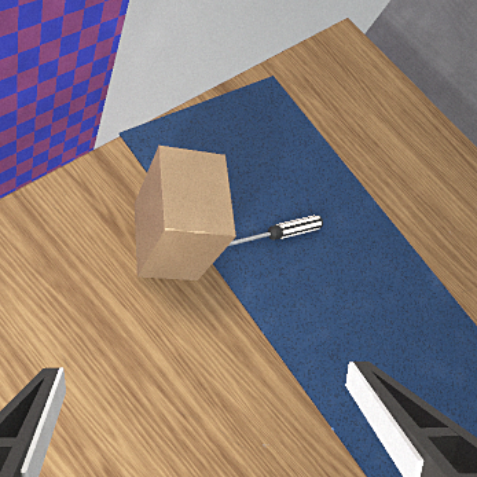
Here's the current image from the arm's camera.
[request] Check the distance from my fingertips to the screwdriver.
[reply] approx 32.2cm
[request] Advance the TCP 10cm along its approach direction: would it remain short of the box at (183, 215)?
[reply] yes
[request] Tool tip moves 31cm along its heading. Still short of the spot at (79, 472) afterwards?
[reply] no
[request] Gripper pointing at the box with under 2cm of offset from its axis?
[reply] yes
